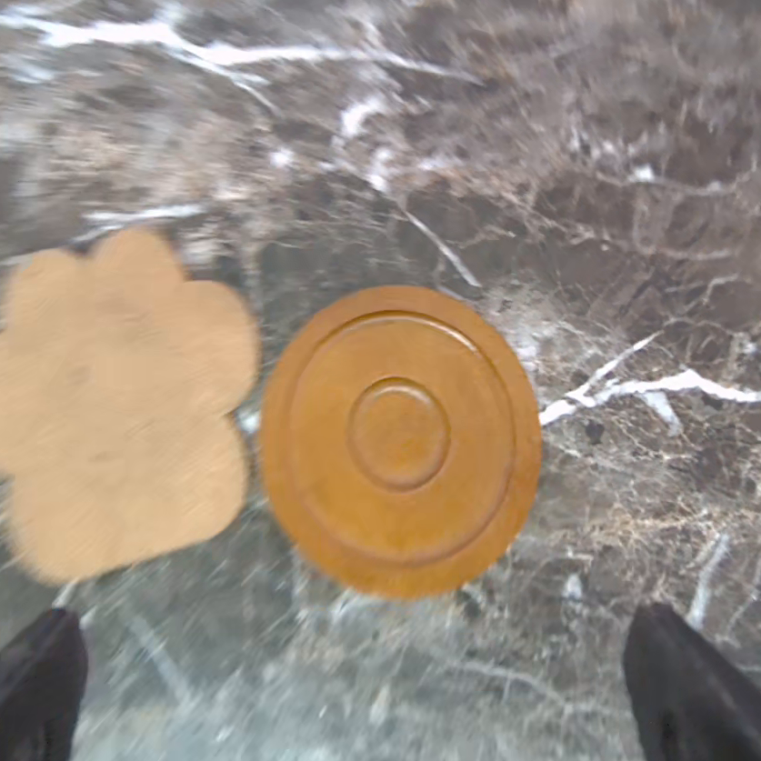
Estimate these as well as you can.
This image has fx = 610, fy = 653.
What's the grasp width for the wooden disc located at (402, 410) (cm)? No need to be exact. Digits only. 11
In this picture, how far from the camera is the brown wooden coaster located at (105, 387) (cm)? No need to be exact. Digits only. 24
